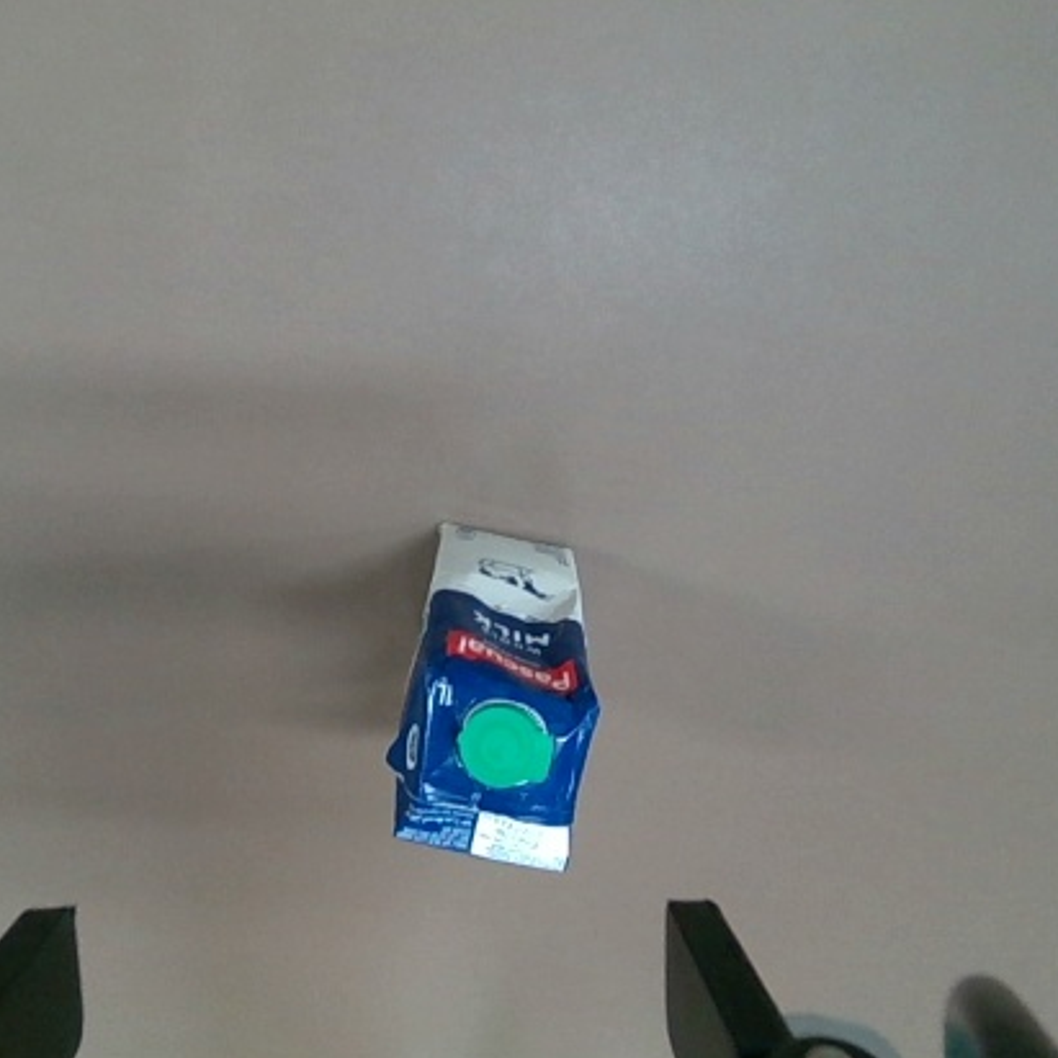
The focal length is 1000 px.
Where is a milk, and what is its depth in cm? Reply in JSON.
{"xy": [498, 698], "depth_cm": 38.3}
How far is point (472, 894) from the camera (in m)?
0.63
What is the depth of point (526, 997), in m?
0.65
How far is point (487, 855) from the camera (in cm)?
39.1
